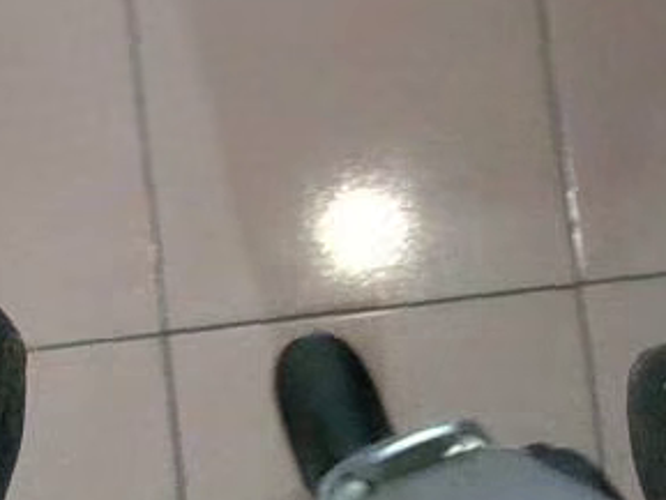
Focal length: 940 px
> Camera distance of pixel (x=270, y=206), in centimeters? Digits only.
67.0
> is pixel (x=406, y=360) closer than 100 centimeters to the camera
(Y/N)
Y
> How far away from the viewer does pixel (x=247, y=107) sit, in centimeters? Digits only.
67.7
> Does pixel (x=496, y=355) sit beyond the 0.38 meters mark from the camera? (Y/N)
Y
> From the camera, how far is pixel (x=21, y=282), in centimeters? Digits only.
66.2
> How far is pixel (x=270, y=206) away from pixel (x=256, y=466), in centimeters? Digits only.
18.4
